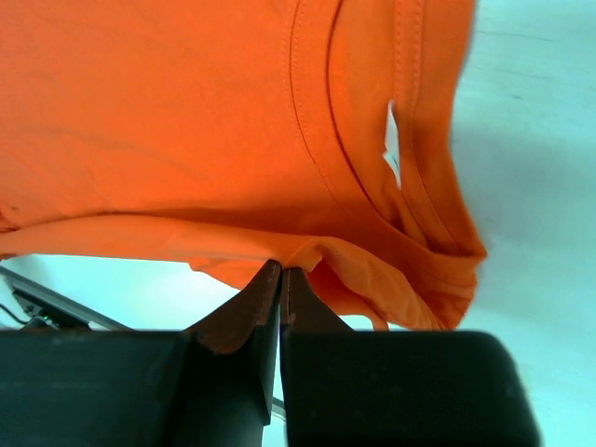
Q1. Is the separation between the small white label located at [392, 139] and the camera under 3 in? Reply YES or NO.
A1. NO

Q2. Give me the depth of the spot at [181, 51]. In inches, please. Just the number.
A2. 8.5

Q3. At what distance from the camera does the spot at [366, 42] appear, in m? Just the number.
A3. 0.167

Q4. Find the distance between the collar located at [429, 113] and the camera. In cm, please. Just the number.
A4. 17.3

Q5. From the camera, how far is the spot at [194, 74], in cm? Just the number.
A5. 22.0

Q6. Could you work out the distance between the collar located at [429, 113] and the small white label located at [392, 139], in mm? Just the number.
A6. 23

